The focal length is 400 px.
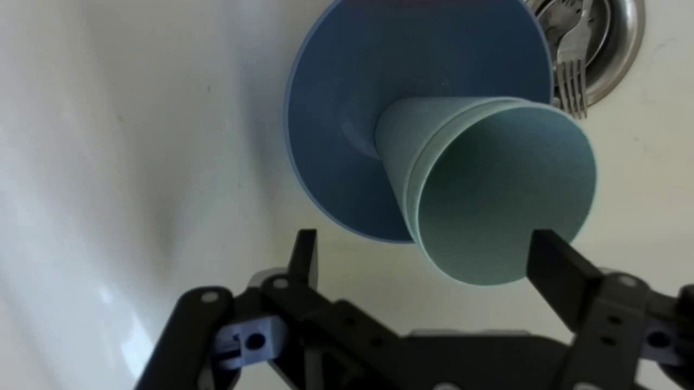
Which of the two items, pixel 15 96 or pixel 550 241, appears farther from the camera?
pixel 550 241

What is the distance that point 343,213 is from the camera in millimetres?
264

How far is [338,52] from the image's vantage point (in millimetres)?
270

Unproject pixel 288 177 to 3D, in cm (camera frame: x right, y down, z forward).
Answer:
(-4.3, -1.4, 28.4)

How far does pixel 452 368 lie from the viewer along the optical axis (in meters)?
0.077

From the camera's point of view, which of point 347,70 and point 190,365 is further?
point 347,70

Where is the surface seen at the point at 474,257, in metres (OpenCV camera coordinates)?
(0.065, 0.031, 0.207)

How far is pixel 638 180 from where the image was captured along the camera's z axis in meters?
0.361

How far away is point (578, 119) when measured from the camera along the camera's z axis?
0.340 m

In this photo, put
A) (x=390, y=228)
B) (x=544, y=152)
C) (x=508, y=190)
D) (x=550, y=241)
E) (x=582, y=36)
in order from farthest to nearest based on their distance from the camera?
(x=582, y=36) > (x=390, y=228) > (x=508, y=190) > (x=544, y=152) > (x=550, y=241)

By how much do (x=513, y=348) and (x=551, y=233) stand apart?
0.238ft

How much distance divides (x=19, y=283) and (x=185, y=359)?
0.215ft

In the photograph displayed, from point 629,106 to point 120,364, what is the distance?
1.312 feet

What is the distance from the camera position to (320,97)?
275 mm

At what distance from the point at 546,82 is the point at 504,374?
0.219 metres

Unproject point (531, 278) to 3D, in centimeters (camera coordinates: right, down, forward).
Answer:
(7.3, 3.2, 15.9)

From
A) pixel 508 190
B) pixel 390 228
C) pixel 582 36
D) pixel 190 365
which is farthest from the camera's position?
pixel 582 36

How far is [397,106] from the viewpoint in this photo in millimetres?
280

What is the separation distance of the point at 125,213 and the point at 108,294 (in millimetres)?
25

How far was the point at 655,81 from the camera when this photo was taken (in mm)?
334

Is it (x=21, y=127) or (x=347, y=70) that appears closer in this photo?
(x=21, y=127)

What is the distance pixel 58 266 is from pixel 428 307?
0.289 meters

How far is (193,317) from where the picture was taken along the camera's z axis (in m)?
0.099
